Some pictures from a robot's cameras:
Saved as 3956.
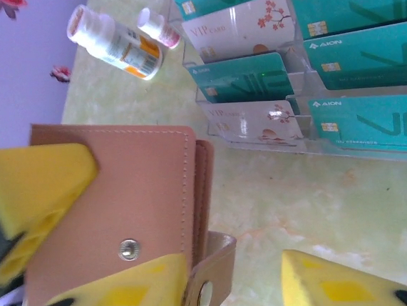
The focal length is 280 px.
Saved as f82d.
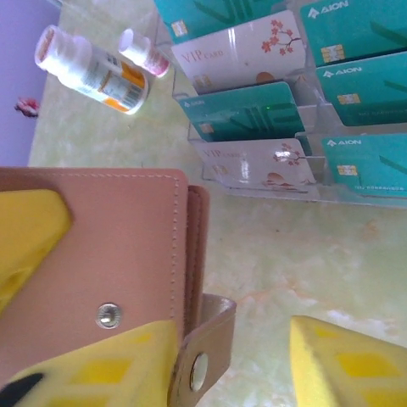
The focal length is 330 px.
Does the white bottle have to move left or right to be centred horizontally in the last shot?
Right
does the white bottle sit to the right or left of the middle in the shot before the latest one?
Left
